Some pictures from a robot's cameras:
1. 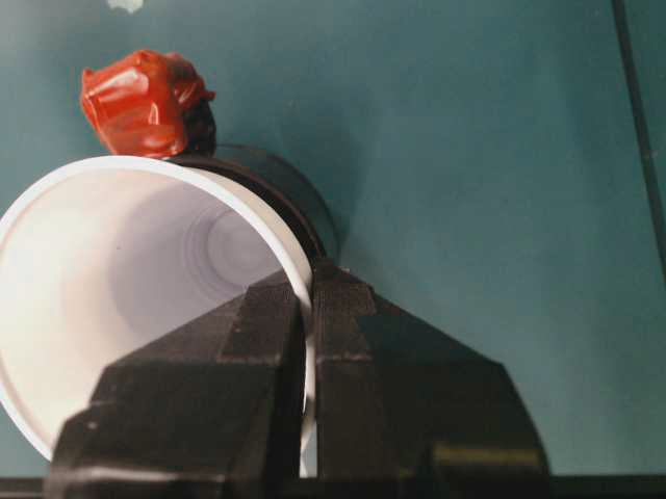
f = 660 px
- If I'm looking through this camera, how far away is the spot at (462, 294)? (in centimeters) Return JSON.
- {"estimate_cm": 23.5}
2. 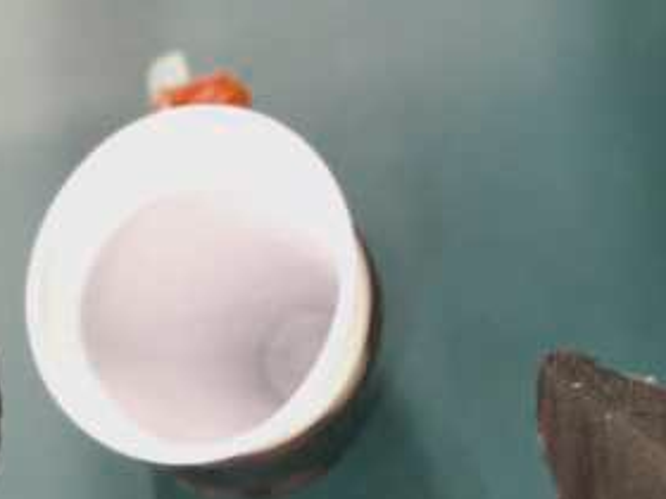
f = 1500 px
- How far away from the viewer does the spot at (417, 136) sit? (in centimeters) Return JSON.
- {"estimate_cm": 43.3}
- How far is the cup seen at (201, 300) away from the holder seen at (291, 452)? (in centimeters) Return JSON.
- {"estimate_cm": 5.1}
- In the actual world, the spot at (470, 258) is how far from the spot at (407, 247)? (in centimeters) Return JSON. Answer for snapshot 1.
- {"estimate_cm": 2.3}
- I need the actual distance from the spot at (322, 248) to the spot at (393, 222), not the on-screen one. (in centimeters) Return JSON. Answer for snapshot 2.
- {"estimate_cm": 6.3}
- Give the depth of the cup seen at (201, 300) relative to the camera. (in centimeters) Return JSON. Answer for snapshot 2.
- {"estimate_cm": 37.9}
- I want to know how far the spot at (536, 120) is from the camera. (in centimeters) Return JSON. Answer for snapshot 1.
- {"estimate_cm": 21.9}
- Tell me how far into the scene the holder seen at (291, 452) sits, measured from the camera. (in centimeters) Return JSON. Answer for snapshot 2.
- {"estimate_cm": 35.1}
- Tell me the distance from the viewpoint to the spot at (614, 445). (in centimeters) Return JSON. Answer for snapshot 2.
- {"estimate_cm": 10.2}
